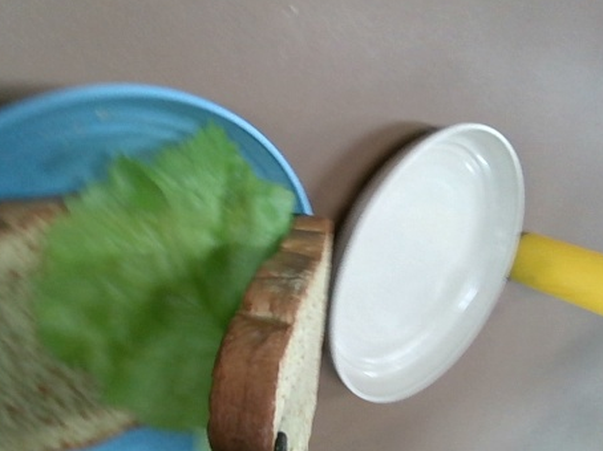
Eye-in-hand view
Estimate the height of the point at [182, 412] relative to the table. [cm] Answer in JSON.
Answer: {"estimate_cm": 7.5}
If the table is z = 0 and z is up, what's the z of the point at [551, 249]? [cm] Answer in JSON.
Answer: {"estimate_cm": 3.8}
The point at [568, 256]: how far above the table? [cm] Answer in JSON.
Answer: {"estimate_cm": 5.2}
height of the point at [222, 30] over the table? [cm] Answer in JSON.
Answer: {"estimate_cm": 0.0}
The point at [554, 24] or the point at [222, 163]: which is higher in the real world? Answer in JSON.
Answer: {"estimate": "point at [222, 163]"}
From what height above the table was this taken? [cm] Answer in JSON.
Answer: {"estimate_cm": 20.7}
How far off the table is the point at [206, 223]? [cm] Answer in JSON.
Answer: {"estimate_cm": 5.6}
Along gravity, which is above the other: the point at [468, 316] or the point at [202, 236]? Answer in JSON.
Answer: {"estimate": "point at [202, 236]"}
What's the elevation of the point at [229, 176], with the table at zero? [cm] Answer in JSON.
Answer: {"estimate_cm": 4.5}
